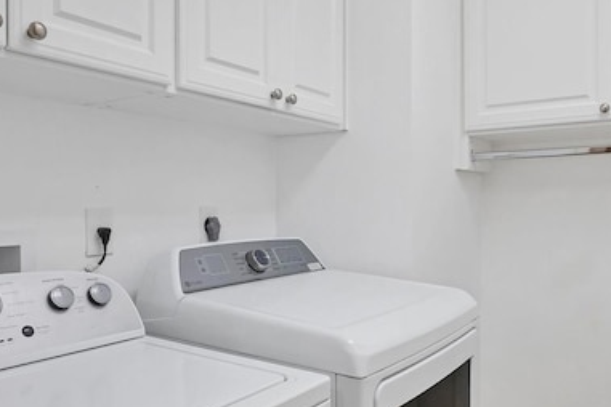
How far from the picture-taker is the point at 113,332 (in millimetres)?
1286

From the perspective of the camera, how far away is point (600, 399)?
88.9 inches

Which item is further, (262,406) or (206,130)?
(206,130)

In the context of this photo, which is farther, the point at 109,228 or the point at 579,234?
the point at 579,234

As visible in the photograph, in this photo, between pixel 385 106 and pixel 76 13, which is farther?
pixel 385 106

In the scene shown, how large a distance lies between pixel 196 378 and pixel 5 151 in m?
0.74

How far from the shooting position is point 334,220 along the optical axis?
2003 mm

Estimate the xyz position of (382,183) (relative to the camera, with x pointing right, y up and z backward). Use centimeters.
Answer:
(27, 7, -191)

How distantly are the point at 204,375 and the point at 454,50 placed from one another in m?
1.66

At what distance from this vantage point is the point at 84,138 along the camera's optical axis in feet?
4.92

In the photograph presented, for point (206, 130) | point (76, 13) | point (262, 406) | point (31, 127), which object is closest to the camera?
point (262, 406)

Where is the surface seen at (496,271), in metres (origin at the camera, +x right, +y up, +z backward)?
(0.87, -0.31, -2.50)

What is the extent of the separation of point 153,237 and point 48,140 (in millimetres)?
411

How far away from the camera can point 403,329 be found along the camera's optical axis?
4.02 feet

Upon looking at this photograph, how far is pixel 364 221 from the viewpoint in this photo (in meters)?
1.94

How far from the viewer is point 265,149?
210 cm

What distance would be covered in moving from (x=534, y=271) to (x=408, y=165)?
97 cm

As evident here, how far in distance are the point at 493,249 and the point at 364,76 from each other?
1081mm

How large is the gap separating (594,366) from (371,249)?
1.16 meters

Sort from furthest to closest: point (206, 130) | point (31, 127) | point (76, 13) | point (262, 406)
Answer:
1. point (206, 130)
2. point (31, 127)
3. point (76, 13)
4. point (262, 406)

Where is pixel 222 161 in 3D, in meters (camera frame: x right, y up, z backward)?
(-0.28, 0.15, -1.91)

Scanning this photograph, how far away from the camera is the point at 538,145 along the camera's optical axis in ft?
7.78

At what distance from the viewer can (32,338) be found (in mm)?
1146
